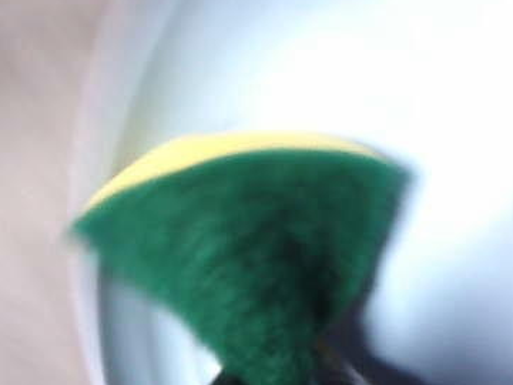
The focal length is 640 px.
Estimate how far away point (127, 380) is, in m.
0.175
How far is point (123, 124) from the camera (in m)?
0.176
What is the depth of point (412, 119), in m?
0.137
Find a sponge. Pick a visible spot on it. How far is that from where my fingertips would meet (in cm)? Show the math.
Where the fingertips would meet: at (282, 354), depth ≈ 13.4 cm
Sponge: at (254, 233), depth ≈ 13.1 cm
Ahead = object depth − fingertip depth = 13.1 − 13.4 = -0.3 cm
Right of the fingertips ≈ -0.6 cm
Down from the fingertips ≈ -2.5 cm
Total distance = √(ahead² + right² + down²) = √((-0.3)² + (-0.6)² + (-2.5)²) = 2.6 cm
